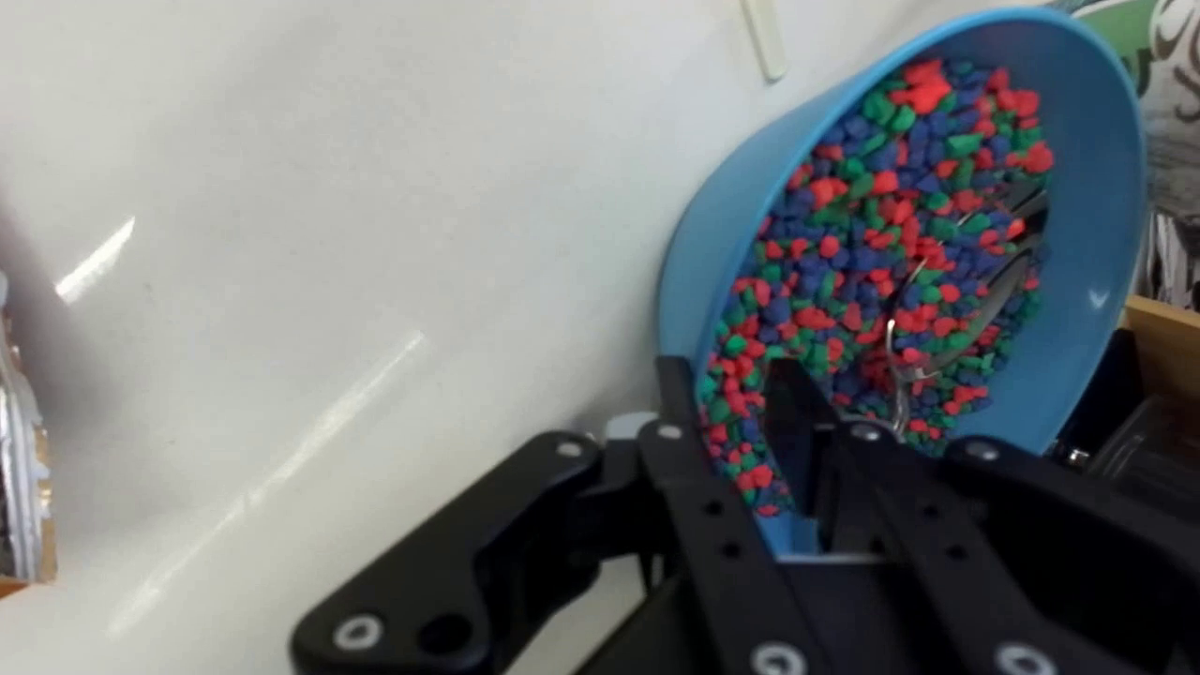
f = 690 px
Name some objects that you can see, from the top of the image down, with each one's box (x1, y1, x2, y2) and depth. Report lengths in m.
1. white plastic stick: [742, 0, 788, 82]; 0.212 m
2. blue plastic bowl: [659, 8, 1147, 554]; 0.200 m
3. colorful gravel: [700, 60, 1053, 516]; 0.199 m
4. foil snack bag: [0, 273, 56, 595]; 0.130 m

